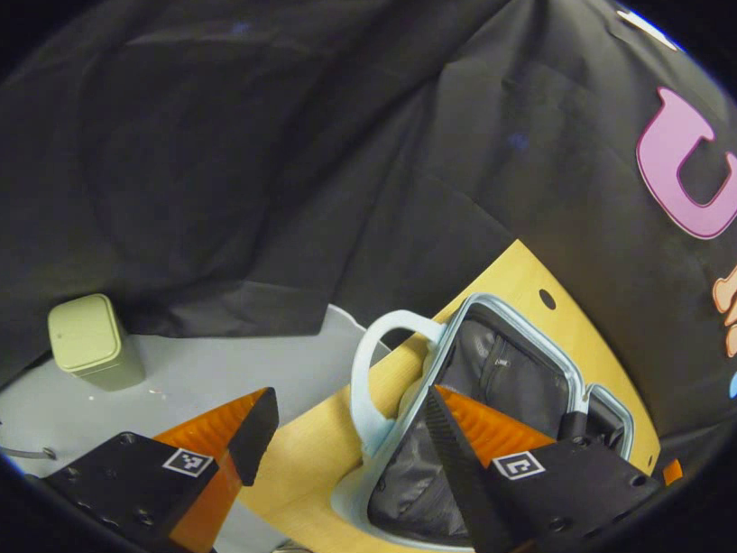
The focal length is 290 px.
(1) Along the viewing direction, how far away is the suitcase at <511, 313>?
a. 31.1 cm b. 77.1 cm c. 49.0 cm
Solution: a
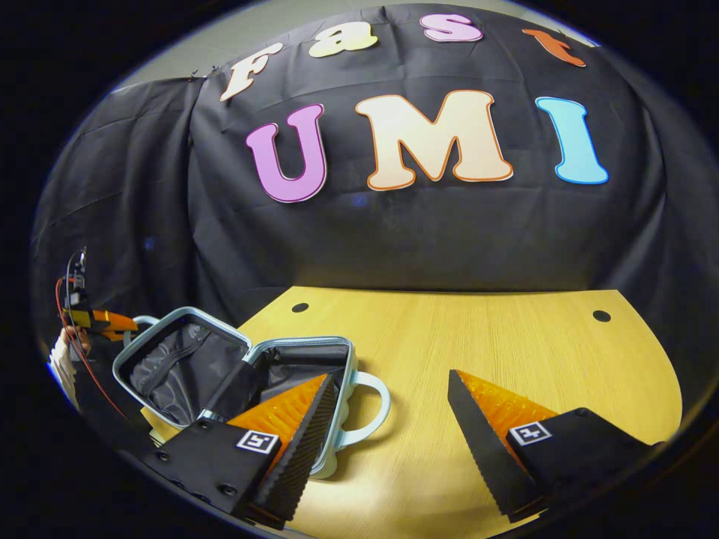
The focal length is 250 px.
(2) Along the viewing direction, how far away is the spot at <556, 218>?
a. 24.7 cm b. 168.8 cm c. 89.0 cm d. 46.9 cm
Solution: d
